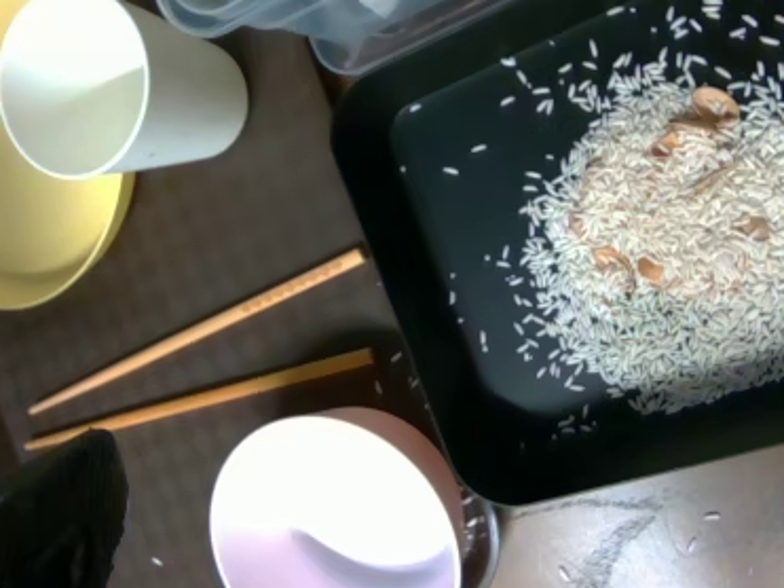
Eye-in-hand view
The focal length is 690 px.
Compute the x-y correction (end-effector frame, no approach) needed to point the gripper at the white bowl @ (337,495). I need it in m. Left: 0.059 m and down: 0.184 m
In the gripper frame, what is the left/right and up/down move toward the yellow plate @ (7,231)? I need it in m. Left: 0.259 m and down: 0.086 m
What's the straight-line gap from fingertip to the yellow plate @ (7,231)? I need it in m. 0.395 m
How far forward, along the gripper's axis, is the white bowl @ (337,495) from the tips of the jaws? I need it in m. 0.184 m
